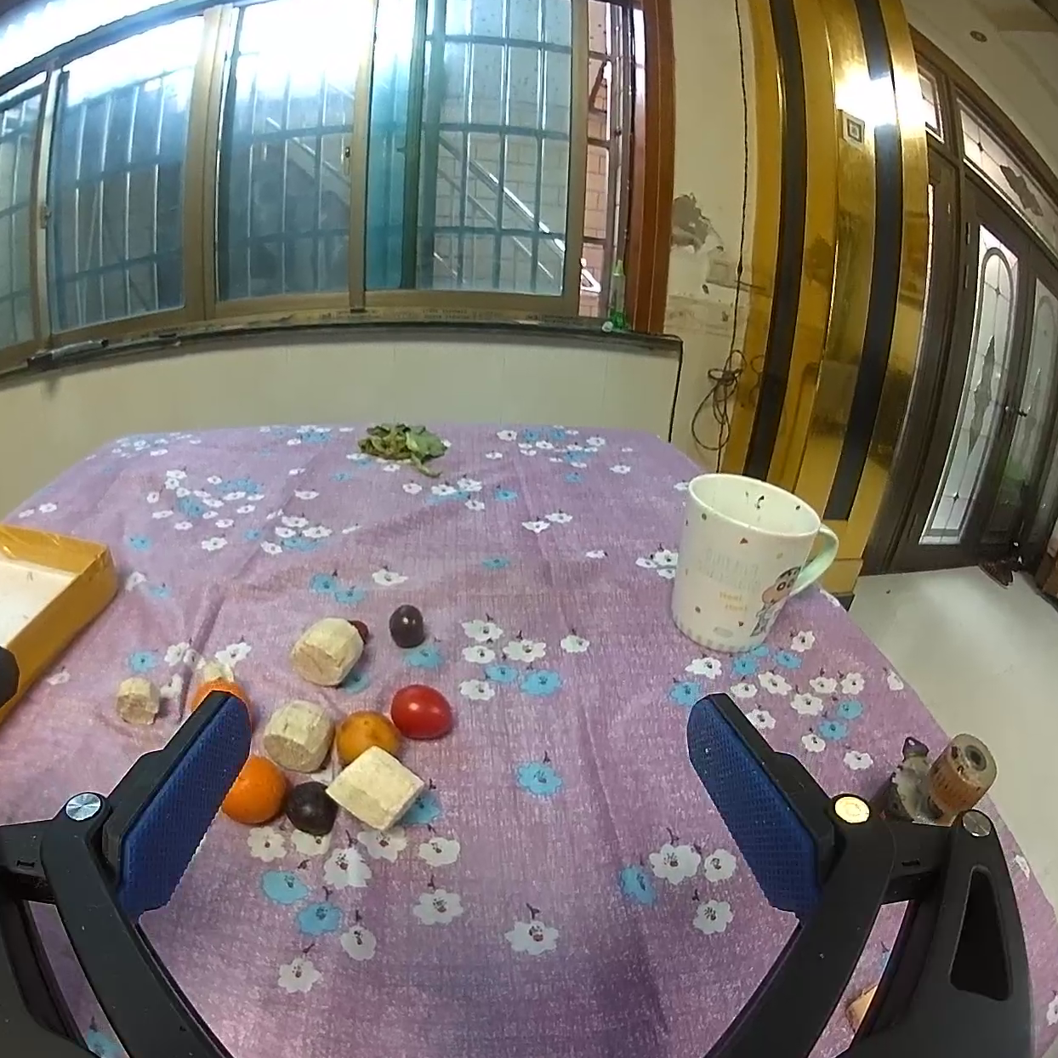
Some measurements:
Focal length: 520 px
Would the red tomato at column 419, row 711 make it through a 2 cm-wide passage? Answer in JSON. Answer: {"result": false}
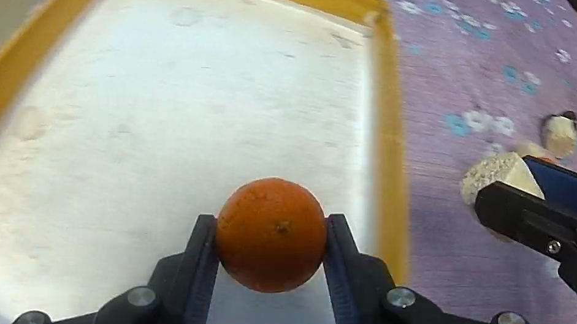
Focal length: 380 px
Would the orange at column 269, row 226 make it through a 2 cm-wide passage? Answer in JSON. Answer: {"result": false}
